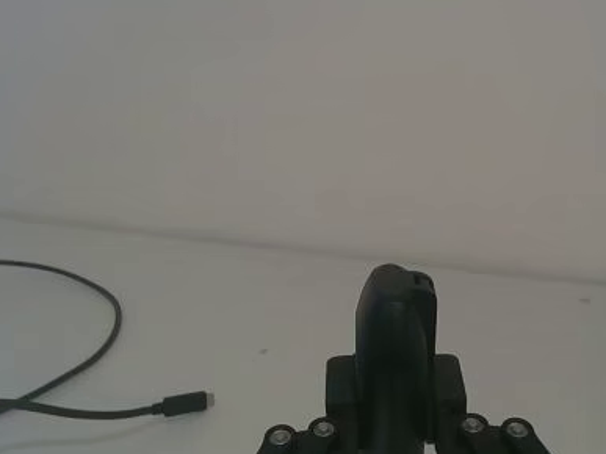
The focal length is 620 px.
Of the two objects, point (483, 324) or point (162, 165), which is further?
point (162, 165)

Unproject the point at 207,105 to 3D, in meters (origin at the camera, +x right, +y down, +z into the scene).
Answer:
(-0.094, -0.121, 0.633)

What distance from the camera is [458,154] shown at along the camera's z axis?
575 millimetres

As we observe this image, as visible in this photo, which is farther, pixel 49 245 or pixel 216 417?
pixel 49 245

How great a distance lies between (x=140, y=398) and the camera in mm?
456

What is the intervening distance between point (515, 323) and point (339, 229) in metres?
0.212

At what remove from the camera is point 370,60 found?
56.0 cm

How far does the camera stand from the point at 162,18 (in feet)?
1.980

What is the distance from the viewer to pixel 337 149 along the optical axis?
612 millimetres

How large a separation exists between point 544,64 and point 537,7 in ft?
0.158

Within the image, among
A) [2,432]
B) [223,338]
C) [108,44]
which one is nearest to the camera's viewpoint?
[2,432]

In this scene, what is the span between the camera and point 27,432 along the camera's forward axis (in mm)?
429

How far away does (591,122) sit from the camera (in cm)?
52.1

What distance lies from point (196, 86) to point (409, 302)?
0.519 m

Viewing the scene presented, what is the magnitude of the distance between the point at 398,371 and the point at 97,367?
1.285 feet

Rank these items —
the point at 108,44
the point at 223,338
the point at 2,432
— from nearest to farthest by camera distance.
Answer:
the point at 2,432, the point at 223,338, the point at 108,44

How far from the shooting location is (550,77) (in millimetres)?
516

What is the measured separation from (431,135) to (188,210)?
0.918 ft

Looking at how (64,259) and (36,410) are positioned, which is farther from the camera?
(64,259)

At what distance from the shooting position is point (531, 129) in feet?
1.777

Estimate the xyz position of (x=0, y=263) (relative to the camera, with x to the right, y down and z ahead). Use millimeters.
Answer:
(-289, 36, 622)

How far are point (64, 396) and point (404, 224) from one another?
0.345 metres

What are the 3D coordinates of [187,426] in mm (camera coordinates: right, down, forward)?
(-79, 137, 427)
